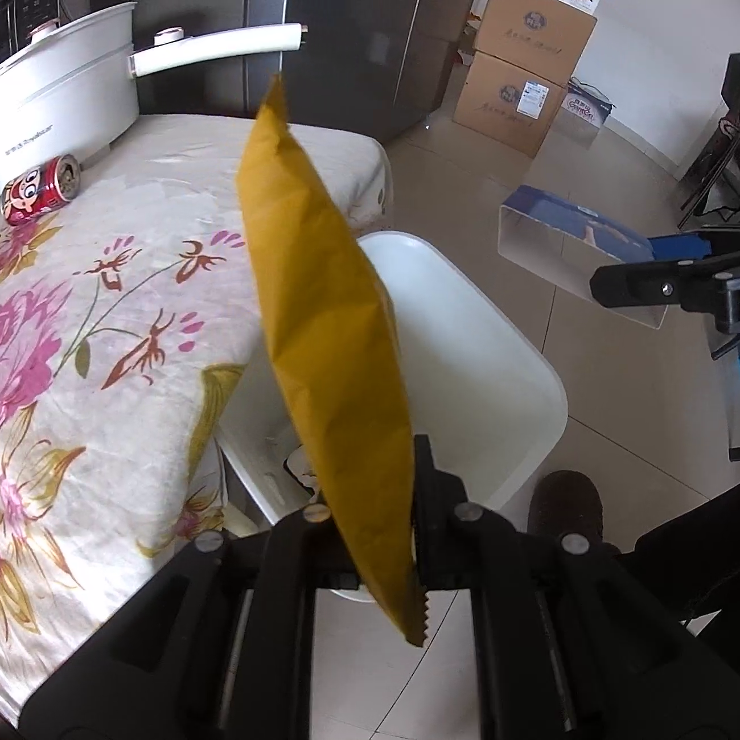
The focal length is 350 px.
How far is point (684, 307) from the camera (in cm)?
10.1
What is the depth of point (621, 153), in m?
1.474
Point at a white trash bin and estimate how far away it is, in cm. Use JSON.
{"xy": [495, 370], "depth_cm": 29.8}
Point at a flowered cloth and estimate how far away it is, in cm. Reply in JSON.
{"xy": [97, 342], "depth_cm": 14.4}
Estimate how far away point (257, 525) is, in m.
0.376
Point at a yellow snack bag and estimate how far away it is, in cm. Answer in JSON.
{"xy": [330, 342], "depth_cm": 6.4}
